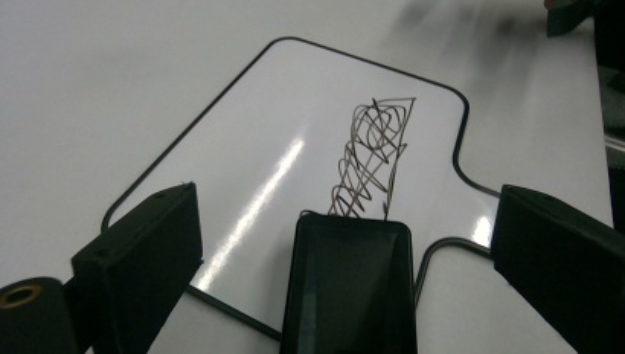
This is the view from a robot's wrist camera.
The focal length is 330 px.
Q1. Is the separation between the spot at pixel (x=348, y=292) and the camera under 5.2 cm? (Y/N)
A1. N.

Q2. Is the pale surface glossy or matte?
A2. Glossy

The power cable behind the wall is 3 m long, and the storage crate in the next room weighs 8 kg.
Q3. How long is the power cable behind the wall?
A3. 3 m

Q4. Find the distance between the scribble at pixel (x=375, y=147) and the camera.
A4. Around 21.1 cm.

Q5. Distance between the scribble at pixel (x=375, y=147) and the spot at pixel (x=348, y=292) please
A5. Around 10.9 cm.

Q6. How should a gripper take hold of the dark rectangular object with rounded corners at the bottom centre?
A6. Grip it gently by its two long sides.

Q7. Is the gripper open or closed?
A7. It is open

